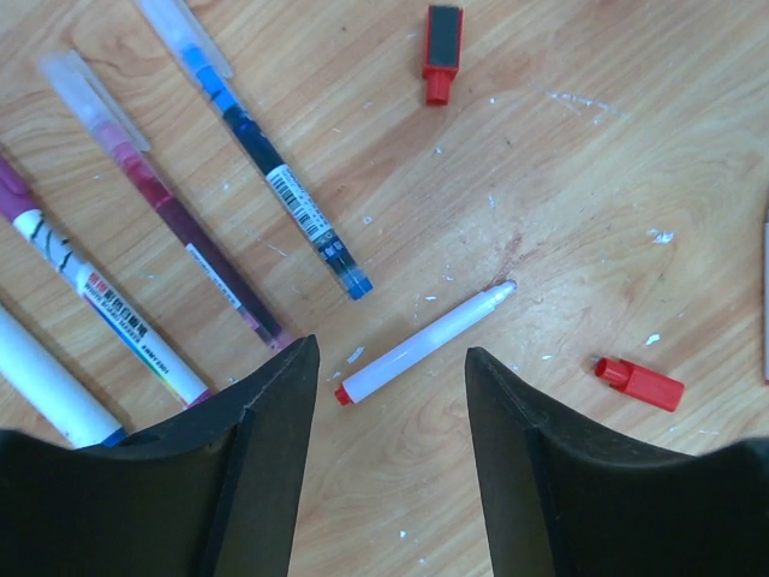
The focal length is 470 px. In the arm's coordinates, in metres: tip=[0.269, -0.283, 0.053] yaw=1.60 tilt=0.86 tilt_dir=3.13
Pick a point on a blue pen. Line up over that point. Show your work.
Blue pen: pixel (172, 18)
Going straight down, the gripper lands at: (386, 337)
Error right in the image ≈ -0.082 m
Error up in the image ≈ 0.117 m
Image right, in the arm's axes = (cos(yaw), sin(yaw)) = (cos(1.60), sin(1.60)) = (-0.029, 1.000)
Image up, in the arm's axes = (-sin(yaw), cos(yaw)) = (-1.000, -0.029)
Move = error right × image right + error up × image up = -0.082 × (-0.029, 1.000) + 0.117 × (-1.000, -0.029) = (-0.115, -0.085) m
New position = tip + move = (0.269, -0.283) + (-0.115, -0.085) = (0.154, -0.368) m
Distance to move = √((-0.115)² + (-0.085)²) = 0.143 m
Lined up to begin with (within 0.02 m)? 0.143 ≥ 0.02, so no
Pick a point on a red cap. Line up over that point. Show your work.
Red cap: pixel (631, 379)
Going straight down, the gripper lands at: (386, 337)
Error right in the image ≈ 0.098 m
Error up in the image ≈ -0.014 m
Image right, in the arm's axes = (cos(yaw), sin(yaw)) = (cos(1.60), sin(1.60)) = (-0.029, 1.000)
Image up, in the arm's axes = (-sin(yaw), cos(yaw)) = (-1.000, -0.029)
Move = error right × image right + error up × image up = 0.098 × (-0.029, 1.000) + (-0.014) × (-1.000, -0.029) = (0.011, 0.098) m
New position = tip + move = (0.269, -0.283) + (0.011, 0.098) = (0.280, -0.185) m
Distance to move = √(0.011² + 0.098²) = 0.099 m
Lined up to begin with (within 0.02 m)? 0.099 ≥ 0.02, so no
